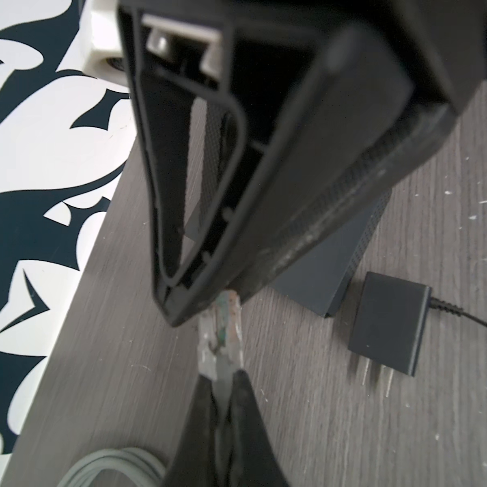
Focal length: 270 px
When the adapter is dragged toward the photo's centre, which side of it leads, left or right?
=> left
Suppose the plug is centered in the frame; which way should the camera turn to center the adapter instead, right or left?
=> right
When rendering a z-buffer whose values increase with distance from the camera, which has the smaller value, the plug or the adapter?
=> the plug
